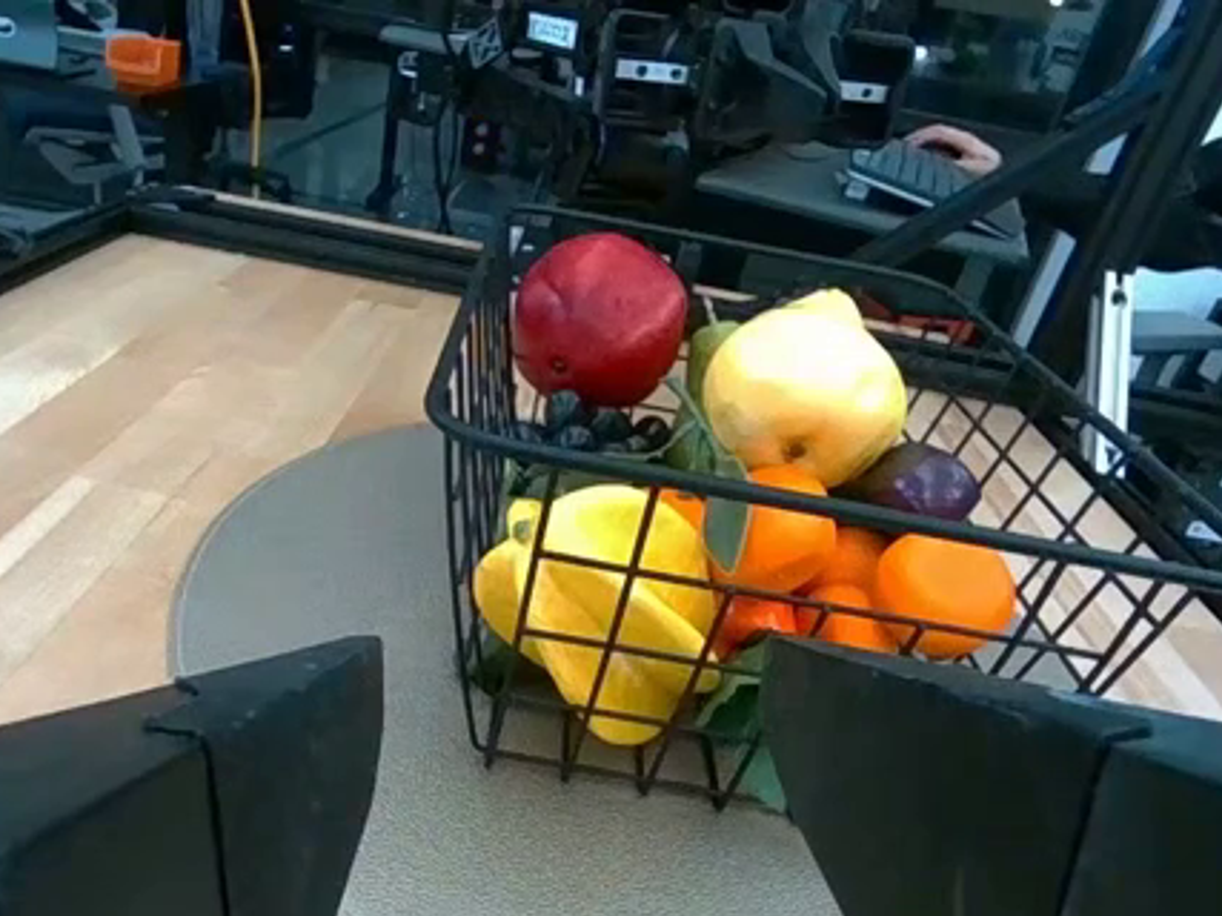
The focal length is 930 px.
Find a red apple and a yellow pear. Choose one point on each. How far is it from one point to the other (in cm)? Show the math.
Red apple: at (602, 301), depth ≈ 43.7 cm
Yellow pear: at (805, 385), depth ≈ 35.0 cm
Difference across the image ≈ 8.5 cm
Depth difference = 43.7 - 35.0 = 8.7 cm
Distance = √(difference across the image² + depth difference²) = √(8.5² + 8.7²) = 12.2 cm
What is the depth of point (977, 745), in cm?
6.9
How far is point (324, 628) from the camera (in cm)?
38.2
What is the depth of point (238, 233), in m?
0.871
